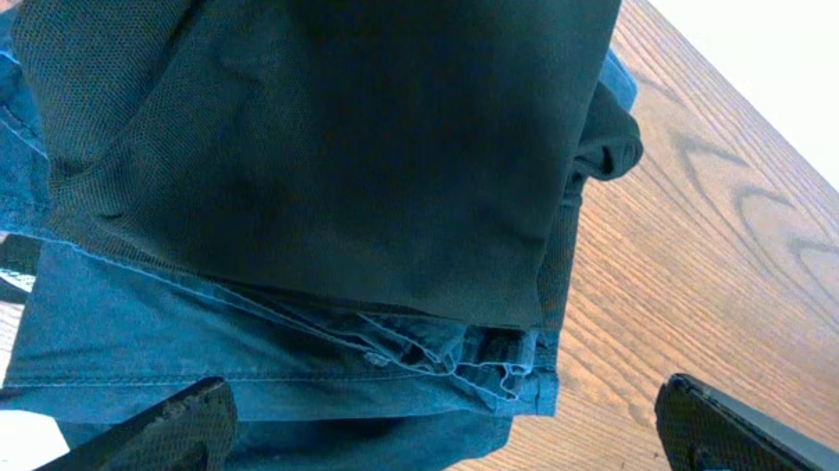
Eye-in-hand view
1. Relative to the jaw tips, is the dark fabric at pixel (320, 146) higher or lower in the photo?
Higher
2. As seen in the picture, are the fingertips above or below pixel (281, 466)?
Above
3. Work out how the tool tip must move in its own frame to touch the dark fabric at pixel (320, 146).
0.045 m left; 0.032 m up; 0.087 m forward
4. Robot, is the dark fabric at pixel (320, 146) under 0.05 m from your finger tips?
Nope
